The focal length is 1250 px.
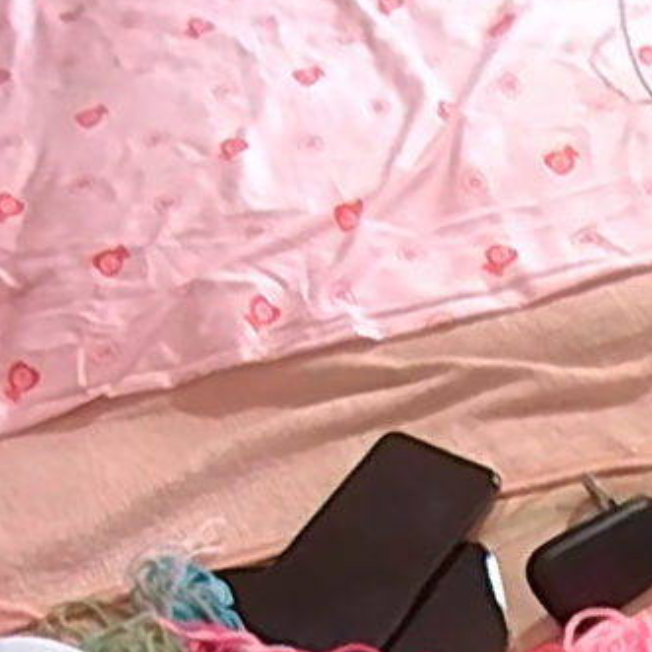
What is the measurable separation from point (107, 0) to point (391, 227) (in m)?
0.40

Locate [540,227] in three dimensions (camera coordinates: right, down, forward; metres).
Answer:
(0.138, -0.063, 0.807)

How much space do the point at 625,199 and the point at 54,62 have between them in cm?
47.6

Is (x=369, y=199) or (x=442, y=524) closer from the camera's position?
(x=442, y=524)

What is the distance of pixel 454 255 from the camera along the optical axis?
797mm

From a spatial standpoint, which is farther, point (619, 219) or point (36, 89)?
point (36, 89)

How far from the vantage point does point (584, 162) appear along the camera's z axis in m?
0.85

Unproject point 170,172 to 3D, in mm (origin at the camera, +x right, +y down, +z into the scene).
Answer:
(-106, -104, 868)

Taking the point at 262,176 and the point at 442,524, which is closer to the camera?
the point at 442,524

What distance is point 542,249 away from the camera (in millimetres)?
791

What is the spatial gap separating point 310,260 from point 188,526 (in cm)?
20.3

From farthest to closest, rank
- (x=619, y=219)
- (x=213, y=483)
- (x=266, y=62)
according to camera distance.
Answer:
(x=266, y=62) → (x=619, y=219) → (x=213, y=483)

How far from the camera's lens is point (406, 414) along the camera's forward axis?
73.0 centimetres

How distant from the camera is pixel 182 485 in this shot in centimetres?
70.0

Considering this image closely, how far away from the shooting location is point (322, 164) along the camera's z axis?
862 millimetres

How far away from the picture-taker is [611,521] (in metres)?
0.63

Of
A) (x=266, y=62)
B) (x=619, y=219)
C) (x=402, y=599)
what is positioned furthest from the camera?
(x=266, y=62)

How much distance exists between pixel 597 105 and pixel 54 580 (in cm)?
50.0

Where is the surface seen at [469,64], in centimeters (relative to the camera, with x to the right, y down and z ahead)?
(10.7, -19.4, 94.6)

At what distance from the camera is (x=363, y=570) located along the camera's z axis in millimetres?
641

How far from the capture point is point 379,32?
1001mm

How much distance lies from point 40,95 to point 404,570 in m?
0.53

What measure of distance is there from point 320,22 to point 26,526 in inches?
20.03
